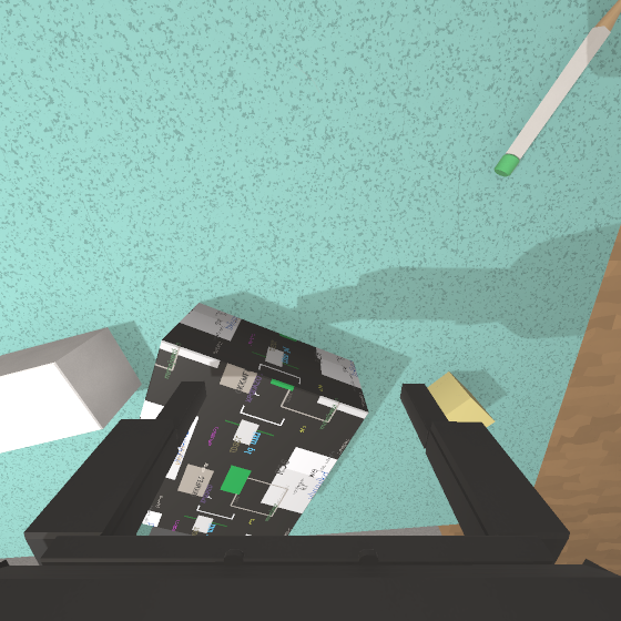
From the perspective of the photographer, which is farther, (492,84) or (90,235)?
(90,235)

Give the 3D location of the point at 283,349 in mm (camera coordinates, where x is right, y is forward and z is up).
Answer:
(-20, 203, -29)

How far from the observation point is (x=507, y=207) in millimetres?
192

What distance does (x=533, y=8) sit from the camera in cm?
15.3

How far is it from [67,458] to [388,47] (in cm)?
41.8

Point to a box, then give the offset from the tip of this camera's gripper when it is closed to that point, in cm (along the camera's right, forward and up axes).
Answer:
[250, 425], offset (-3.5, 2.9, -3.1)

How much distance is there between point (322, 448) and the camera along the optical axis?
189 mm

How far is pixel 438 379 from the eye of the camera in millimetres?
244

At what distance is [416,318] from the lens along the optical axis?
0.728ft

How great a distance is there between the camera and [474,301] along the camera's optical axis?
0.217 metres

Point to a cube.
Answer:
(458, 400)

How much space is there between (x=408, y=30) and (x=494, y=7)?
0.047m

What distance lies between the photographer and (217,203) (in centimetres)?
18.6

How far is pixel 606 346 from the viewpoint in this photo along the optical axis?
3.448 feet

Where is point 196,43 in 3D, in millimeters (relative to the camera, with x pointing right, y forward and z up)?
(-63, 155, 148)

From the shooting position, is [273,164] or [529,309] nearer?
[273,164]

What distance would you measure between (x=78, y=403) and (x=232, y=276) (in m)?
0.129

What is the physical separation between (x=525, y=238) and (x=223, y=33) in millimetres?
230

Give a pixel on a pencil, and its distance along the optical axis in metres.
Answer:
(558, 91), 0.159 metres

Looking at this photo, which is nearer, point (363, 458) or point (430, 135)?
point (430, 135)
